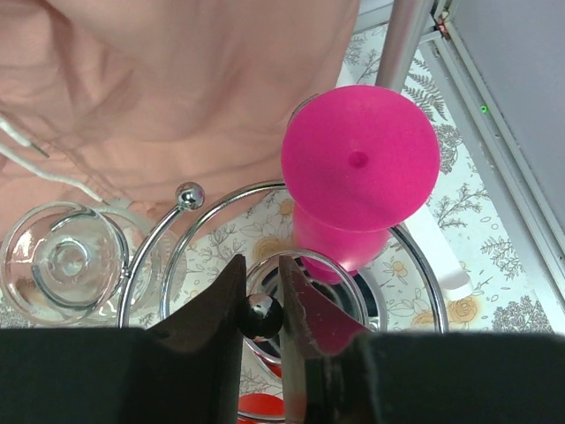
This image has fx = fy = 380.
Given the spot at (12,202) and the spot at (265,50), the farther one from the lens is the spot at (12,202).
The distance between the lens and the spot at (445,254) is 39 cm.
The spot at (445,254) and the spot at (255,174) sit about 21 cm from each other.
